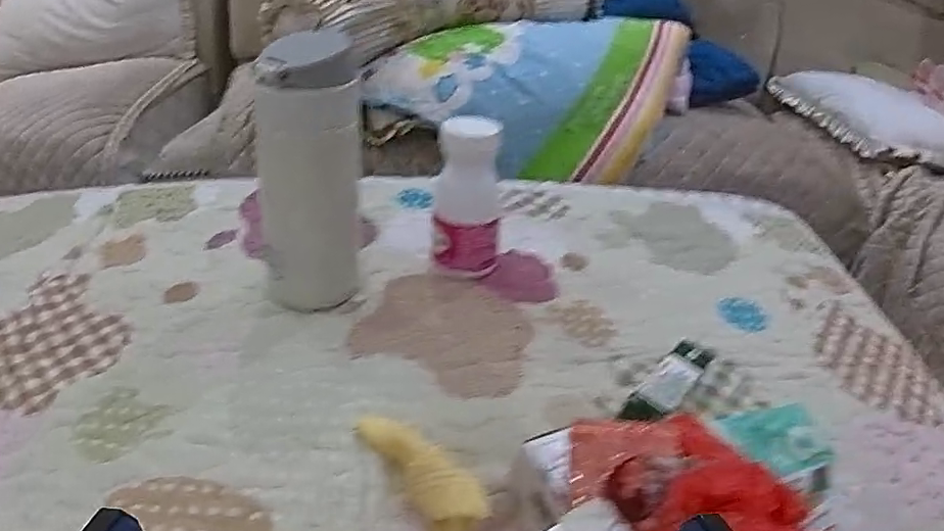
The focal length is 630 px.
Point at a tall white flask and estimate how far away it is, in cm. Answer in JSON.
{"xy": [309, 181], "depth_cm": 35.4}
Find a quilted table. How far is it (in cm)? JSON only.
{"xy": [215, 395], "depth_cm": 34.7}
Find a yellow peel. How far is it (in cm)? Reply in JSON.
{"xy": [429, 487], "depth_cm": 28.6}
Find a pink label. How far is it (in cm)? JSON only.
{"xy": [466, 247], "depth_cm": 42.9}
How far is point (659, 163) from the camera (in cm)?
100.6
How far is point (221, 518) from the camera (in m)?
0.283
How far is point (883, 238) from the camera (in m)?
0.993
